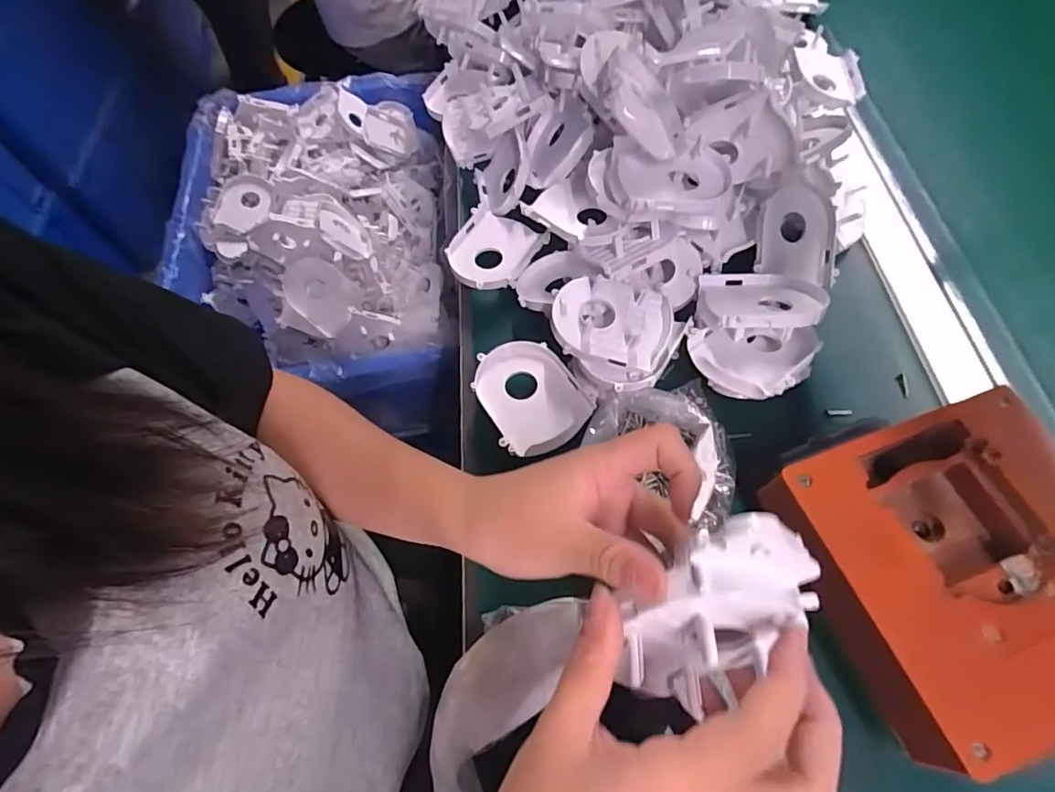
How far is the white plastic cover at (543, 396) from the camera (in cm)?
37.2
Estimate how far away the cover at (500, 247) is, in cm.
44.4
